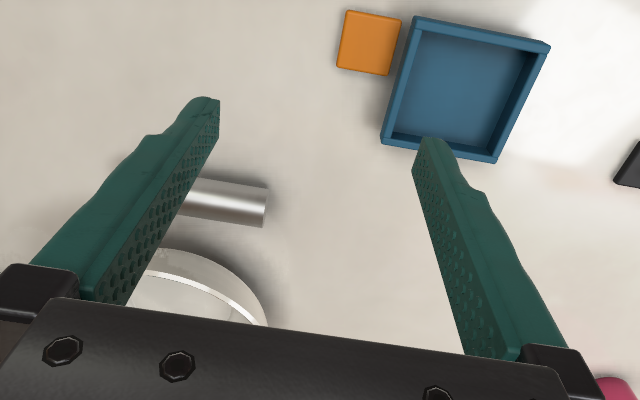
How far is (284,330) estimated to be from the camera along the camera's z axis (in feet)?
0.208

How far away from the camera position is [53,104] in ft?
1.355

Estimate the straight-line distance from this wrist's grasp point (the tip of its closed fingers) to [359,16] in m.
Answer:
0.228

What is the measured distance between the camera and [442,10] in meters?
0.351

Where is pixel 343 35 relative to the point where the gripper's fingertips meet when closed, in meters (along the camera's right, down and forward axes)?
(0.021, -0.119, 0.192)

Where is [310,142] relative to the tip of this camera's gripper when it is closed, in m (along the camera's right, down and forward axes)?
(-0.010, -0.034, 0.260)

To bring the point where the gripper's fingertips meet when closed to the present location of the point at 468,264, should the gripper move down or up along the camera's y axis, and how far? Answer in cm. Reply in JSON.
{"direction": "down", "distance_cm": 4.2}

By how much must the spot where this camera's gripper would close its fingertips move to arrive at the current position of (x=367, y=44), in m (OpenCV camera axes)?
(0.042, -0.112, 0.195)

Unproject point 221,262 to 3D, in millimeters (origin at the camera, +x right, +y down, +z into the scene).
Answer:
(-127, 81, 526)

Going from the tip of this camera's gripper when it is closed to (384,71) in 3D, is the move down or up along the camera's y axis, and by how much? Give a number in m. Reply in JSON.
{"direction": "up", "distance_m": 0.092}

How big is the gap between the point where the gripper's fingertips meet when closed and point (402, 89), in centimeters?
22.0

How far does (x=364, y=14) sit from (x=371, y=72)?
50 millimetres

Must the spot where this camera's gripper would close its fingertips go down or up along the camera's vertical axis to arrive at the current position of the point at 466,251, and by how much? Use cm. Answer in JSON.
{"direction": "down", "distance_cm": 3.9}

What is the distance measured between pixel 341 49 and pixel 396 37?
0.049m

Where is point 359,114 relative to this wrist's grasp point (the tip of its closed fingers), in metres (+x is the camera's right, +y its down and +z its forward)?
(0.040, -0.060, 0.240)

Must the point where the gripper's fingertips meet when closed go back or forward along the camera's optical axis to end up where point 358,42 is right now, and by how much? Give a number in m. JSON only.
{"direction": "forward", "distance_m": 0.195}

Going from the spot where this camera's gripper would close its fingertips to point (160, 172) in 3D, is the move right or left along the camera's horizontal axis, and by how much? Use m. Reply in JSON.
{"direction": "left", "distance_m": 0.043}

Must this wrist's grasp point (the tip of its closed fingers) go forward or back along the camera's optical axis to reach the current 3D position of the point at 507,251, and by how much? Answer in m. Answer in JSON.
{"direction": "back", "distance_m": 0.058}

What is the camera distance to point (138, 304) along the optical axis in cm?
56.7

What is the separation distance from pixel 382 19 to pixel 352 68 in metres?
0.048
